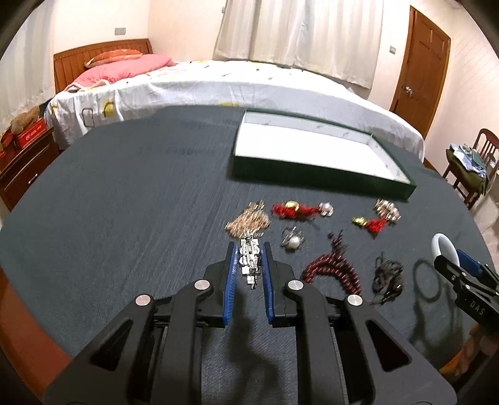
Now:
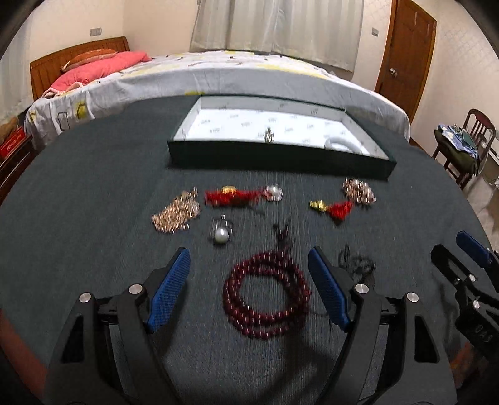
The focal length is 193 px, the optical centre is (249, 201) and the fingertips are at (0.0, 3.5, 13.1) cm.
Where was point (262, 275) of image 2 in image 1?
[325, 274]
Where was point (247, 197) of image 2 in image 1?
[307, 211]
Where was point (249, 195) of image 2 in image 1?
[309, 210]
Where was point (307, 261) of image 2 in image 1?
[354, 264]
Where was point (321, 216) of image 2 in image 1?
[361, 230]
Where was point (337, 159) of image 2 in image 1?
[370, 182]
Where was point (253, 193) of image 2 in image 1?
[311, 208]
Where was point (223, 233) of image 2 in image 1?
[296, 241]
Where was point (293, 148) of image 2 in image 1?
[339, 172]
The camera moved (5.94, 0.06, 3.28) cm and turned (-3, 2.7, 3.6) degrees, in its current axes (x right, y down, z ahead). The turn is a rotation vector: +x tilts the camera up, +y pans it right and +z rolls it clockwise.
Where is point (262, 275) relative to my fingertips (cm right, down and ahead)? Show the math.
Same point in image 1: (325, 274)
Lens distortion: too large to triangulate
Depth by eye ≈ 14.1 cm
Right of the camera ≈ 1.0 cm
Down from the camera ≈ 5.7 cm
From the fingertips = (right, down, depth) - fingertips = (1.0, 5.7, 14.1) - (0.0, 3.5, 13.1) = (1.0, 2.2, 1.0) cm
Between the fingers? no
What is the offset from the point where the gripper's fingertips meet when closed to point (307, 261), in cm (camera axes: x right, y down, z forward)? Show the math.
Same point in image 1: (354, 264)
Lens distortion: too large to triangulate
Depth by eye ≈ 15.2 cm
Right of the camera ≈ 4.8 cm
Down from the camera ≈ 5.1 cm
From the fingertips = (right, down, depth) - fingertips = (4.8, 5.1, 15.2) - (0.0, 3.5, 13.1) = (4.8, 1.6, 2.1) cm
Between the fingers? no
